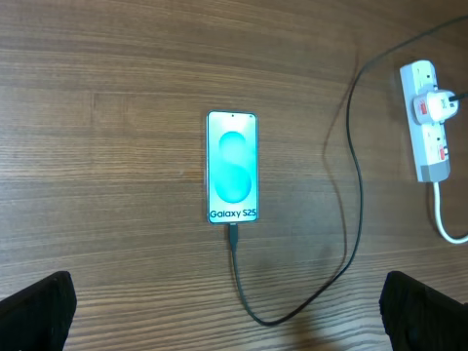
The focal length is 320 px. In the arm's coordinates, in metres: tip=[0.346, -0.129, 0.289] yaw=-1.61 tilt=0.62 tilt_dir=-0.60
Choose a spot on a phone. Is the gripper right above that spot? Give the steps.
Phone: pixel (231, 126)
Spot straight below the gripper: (139, 216)
Error right in the picture ~ 0.113 m
Error up in the picture ~ 0.118 m
Picture right, in the arm's axes = (cos(yaw), sin(yaw)) = (cos(-1.61), sin(-1.61)) = (-0.039, -0.999)
Picture up, in the arm's axes = (-sin(yaw), cos(yaw)) = (0.999, -0.039)
Move = error right * picture right + error up * picture up = 0.113 * (-0.039, -0.999) + 0.118 * (0.999, -0.039) = (0.113, -0.117) m
New position = tip + move = (0.346, -0.129) + (0.113, -0.117) = (0.459, -0.246) m
Length of the move = sqrt(0.113**2 + (-0.117)**2) = 0.163 m
Lined up (within 0.02 m)? 0.163 >= 0.02, so no
